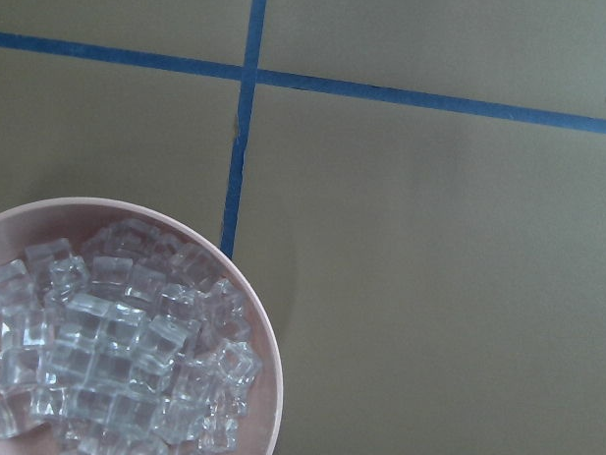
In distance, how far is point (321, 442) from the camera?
1.116 ft

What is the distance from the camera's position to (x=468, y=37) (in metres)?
0.326

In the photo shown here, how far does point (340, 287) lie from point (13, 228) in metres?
0.208

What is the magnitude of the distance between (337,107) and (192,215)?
0.428ft

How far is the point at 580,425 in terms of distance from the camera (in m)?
0.346

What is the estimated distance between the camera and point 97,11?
0.317 metres

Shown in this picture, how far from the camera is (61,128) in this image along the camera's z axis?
1.053 feet

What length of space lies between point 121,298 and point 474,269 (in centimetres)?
24.5

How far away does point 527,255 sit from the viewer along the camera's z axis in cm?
33.7

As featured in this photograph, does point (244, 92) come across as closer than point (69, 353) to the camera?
No

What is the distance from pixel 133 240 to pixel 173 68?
0.419 feet

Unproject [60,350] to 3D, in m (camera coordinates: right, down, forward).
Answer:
(-0.143, 0.072, 0.269)

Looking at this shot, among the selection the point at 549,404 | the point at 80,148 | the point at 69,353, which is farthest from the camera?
the point at 549,404

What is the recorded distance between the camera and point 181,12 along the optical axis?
319 millimetres

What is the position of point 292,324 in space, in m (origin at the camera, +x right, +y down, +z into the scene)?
(-0.008, 0.072, 0.334)

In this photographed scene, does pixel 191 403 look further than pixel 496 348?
No

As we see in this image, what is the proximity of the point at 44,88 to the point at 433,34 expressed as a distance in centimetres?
27.8

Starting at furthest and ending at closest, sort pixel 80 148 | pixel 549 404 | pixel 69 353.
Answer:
pixel 549 404
pixel 80 148
pixel 69 353

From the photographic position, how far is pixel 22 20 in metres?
0.316

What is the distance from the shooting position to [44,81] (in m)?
0.319

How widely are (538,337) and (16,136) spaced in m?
0.408

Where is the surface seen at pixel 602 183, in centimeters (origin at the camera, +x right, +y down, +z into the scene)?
(22.3, -3.3, 33.6)

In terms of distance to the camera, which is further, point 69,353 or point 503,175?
point 503,175
